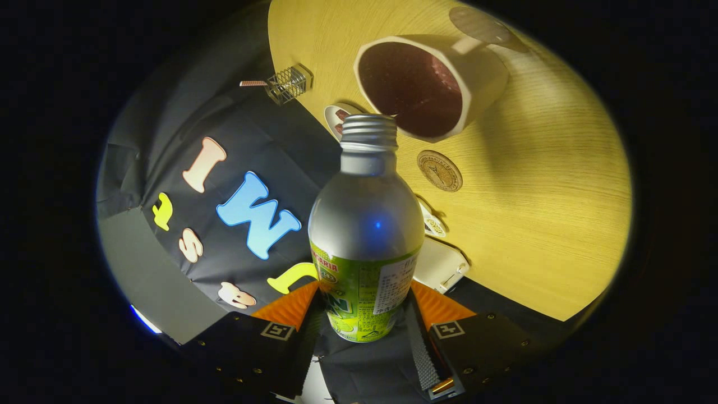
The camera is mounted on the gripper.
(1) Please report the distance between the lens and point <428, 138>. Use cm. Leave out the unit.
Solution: 10.8
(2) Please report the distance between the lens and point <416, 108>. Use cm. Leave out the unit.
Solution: 13.0
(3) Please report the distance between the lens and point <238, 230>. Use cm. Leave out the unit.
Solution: 72.5
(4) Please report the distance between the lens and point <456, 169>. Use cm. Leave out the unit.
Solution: 28.2
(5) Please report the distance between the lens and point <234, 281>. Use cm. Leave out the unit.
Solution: 74.0
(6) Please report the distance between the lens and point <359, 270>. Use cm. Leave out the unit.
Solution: 8.2
